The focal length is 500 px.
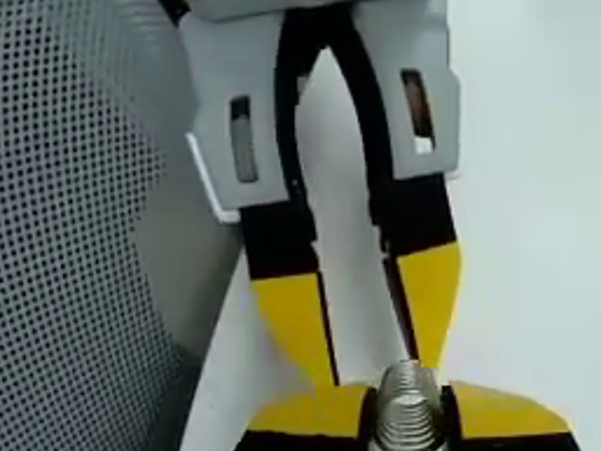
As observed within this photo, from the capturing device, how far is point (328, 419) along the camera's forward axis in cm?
9.7

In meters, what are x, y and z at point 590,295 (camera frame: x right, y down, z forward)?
(0.147, 0.040, 0.223)

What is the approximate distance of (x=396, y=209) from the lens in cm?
14.7

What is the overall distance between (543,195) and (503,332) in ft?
0.28

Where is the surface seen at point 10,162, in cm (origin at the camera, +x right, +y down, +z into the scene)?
(-11.0, -2.0, 16.2)

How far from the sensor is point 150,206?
22.6cm

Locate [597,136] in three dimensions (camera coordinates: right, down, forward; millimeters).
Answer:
(184, -53, 266)

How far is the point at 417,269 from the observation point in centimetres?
14.8

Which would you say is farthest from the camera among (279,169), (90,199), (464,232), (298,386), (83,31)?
(464,232)

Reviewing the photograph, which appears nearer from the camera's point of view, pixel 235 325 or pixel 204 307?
pixel 235 325

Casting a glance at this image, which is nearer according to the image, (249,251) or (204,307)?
(249,251)

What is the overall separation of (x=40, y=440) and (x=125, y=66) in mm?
163

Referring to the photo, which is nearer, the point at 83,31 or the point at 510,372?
the point at 83,31

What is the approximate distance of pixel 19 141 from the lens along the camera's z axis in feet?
0.54

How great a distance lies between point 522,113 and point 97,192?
0.24 m

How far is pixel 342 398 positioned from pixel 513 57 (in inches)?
11.08

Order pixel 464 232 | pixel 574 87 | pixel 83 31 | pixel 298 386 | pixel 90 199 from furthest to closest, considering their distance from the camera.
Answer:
pixel 574 87 → pixel 464 232 → pixel 298 386 → pixel 90 199 → pixel 83 31

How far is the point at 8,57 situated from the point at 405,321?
0.17 metres

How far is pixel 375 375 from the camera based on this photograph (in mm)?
218

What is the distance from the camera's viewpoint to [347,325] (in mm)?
231

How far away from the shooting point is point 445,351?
0.22 meters

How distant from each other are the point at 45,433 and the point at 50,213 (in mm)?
92

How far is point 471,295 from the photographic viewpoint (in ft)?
0.76
